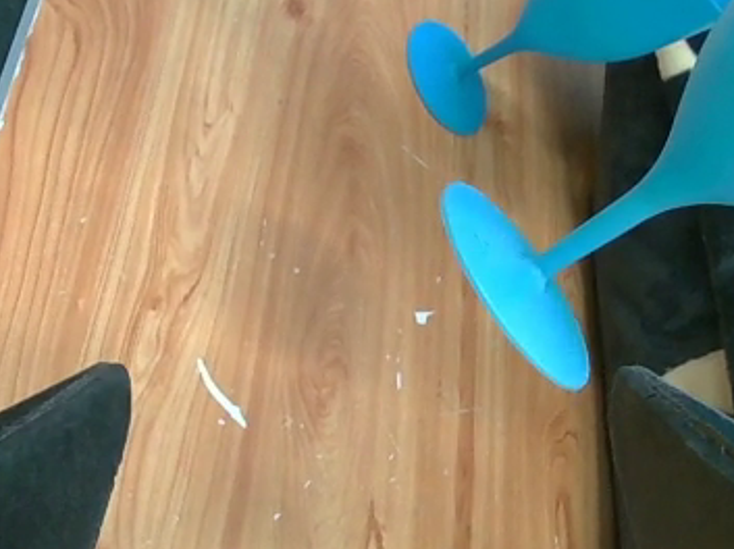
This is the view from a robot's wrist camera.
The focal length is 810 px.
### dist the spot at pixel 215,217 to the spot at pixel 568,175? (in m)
About 0.325 m.

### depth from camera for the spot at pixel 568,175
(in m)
Roughly 0.589 m from the viewpoint.

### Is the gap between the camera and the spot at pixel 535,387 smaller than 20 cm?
no

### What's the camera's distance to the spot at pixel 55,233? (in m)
It's roughly 0.295 m from the lens.

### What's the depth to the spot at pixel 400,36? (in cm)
The camera is 48.0 cm from the spot at pixel 400,36.

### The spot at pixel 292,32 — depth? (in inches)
About 16.2 in.

